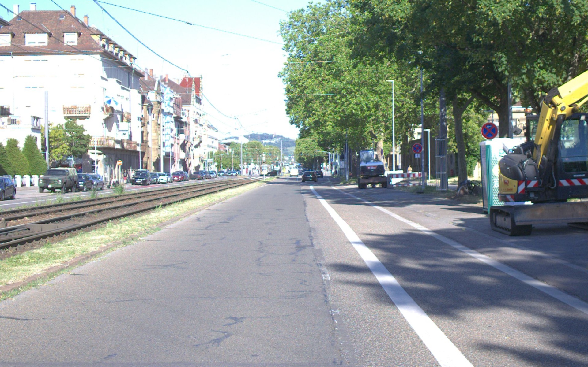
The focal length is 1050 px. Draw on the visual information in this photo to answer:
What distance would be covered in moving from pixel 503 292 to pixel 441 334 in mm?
3858

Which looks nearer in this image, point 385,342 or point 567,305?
point 385,342

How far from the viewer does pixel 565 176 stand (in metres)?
23.3

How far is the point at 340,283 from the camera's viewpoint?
14070mm

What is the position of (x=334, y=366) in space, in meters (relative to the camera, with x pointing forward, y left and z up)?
(8.27, -0.33, -1.47)

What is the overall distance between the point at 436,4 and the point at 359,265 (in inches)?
838

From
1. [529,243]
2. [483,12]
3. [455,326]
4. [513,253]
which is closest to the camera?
[455,326]

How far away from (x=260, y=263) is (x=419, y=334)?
24.2 feet

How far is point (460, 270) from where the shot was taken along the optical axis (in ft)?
53.8

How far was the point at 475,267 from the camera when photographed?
17171 millimetres

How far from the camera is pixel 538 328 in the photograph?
10579mm

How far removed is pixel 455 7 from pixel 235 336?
26.8m

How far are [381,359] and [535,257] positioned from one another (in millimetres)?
10371

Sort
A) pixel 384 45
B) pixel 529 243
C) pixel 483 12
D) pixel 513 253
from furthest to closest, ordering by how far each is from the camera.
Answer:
1. pixel 384 45
2. pixel 483 12
3. pixel 529 243
4. pixel 513 253

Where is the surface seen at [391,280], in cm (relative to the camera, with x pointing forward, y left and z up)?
(1463, -139, -139)

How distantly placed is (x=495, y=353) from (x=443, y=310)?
8.41 feet

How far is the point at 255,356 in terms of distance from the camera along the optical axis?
865cm

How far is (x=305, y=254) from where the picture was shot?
735 inches

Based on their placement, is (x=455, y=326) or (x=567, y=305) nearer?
(x=455, y=326)

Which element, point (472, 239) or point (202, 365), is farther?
point (472, 239)

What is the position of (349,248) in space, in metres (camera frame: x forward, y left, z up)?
(20.07, -1.10, -1.30)

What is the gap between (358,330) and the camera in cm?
1007

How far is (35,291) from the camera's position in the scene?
41.9ft
